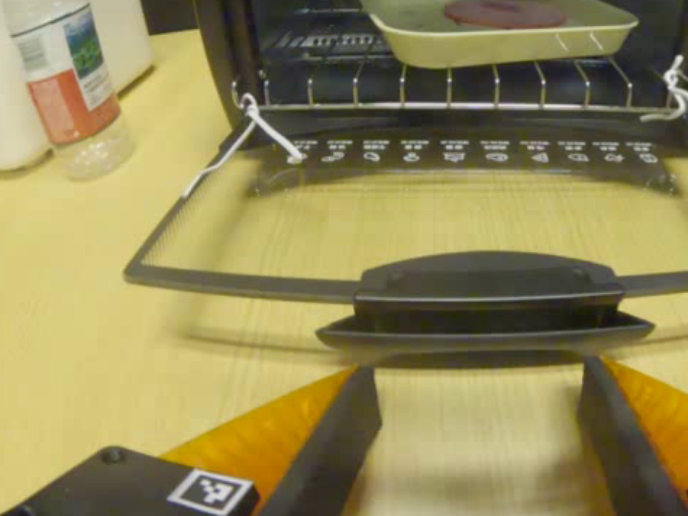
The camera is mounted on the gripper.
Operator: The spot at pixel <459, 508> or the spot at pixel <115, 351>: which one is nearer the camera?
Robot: The spot at pixel <459, 508>.
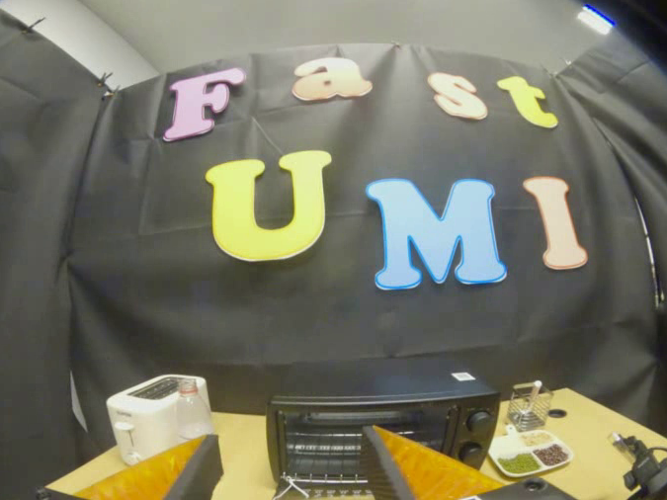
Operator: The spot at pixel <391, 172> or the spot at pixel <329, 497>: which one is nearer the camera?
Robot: The spot at pixel <329, 497>.
